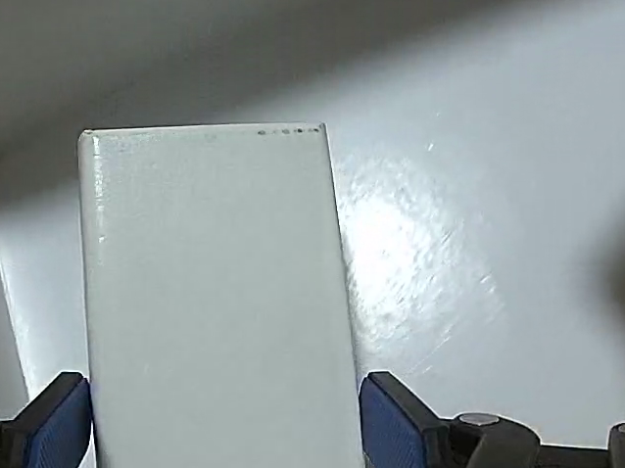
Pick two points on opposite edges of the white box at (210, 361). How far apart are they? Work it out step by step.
Actual size ~ 5.5 cm
Edge pixels: (88, 371), (353, 350)
Size in the image = sqrt((353 - 88)**2 + (371 - 350)**2) = 266 px
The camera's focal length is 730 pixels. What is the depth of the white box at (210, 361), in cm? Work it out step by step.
Distance = focal length * actual size / size in the image = 730 * 5.5 / 266 = 15.1 cm
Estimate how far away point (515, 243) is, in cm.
19.6
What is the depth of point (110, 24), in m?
0.20
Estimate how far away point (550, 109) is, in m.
0.21
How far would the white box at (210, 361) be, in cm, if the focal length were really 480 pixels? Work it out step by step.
Distance = focal length * actual size / size in the image = 480 * 5.5 / 266 = 9.9 cm
